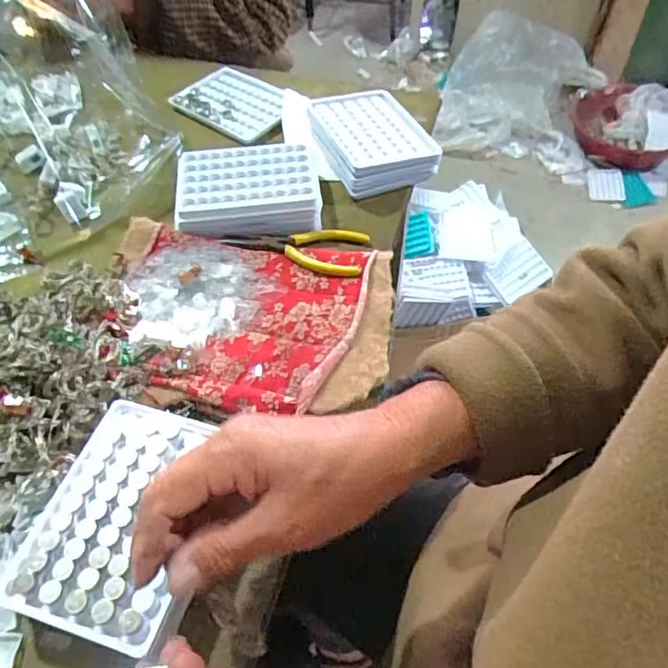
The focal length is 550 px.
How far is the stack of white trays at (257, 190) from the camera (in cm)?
50.6
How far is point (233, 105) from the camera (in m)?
0.62
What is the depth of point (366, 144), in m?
0.54
